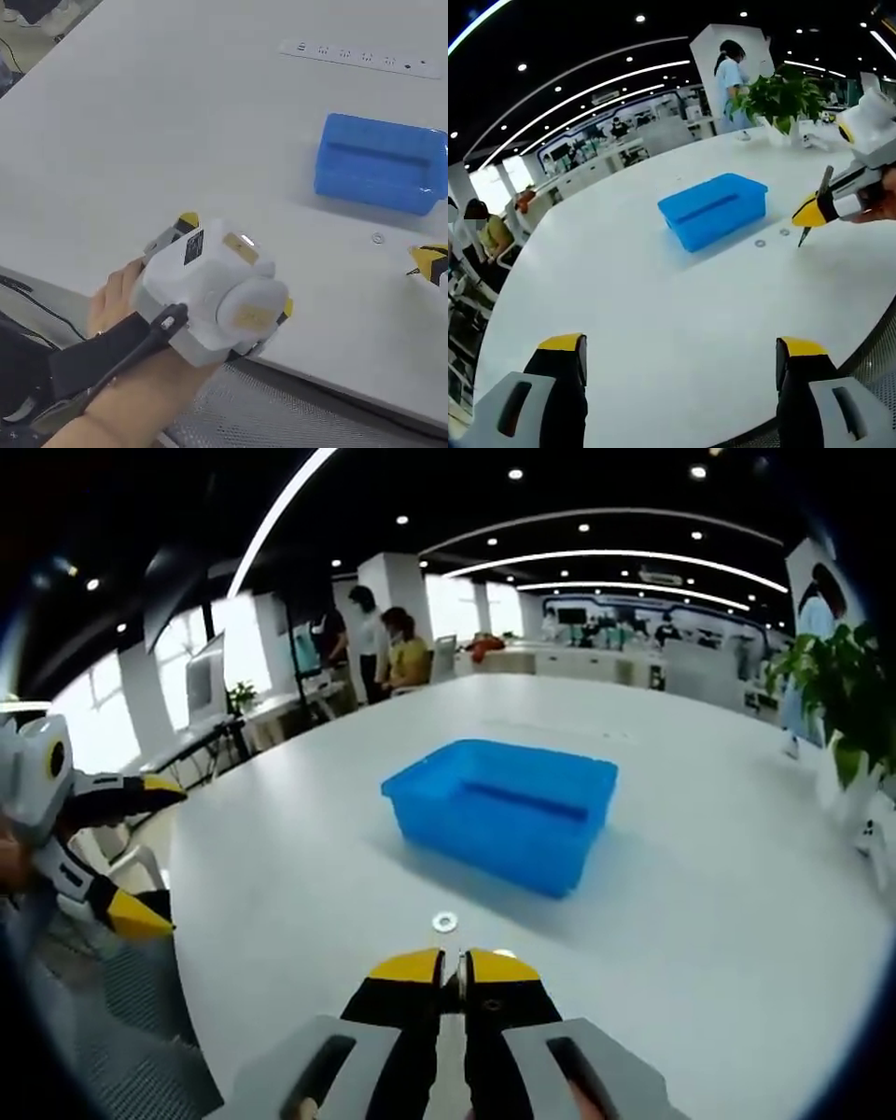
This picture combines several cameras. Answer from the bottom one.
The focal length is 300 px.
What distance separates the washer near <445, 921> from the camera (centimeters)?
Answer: 18.2
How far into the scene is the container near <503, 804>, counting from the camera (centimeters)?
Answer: 28.4
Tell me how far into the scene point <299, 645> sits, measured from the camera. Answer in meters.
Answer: 1.431
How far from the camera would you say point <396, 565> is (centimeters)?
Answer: 302.9
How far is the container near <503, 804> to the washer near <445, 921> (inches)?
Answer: 5.5
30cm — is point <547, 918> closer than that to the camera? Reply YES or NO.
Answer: YES
